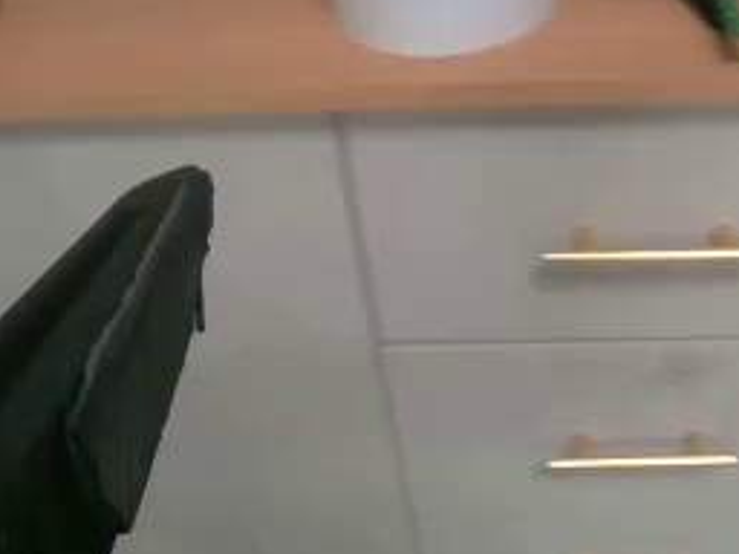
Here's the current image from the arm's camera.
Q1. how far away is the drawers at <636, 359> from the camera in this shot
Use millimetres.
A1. About 665 mm

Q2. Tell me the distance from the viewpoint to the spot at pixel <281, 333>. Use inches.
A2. About 26.9 in

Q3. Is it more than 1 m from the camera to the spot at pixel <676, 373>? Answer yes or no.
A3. No

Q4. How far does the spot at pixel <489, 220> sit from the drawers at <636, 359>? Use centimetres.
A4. About 17.1 cm

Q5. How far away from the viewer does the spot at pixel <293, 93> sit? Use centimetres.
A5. About 52.3 cm

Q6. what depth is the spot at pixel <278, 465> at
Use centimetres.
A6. About 79.9 cm

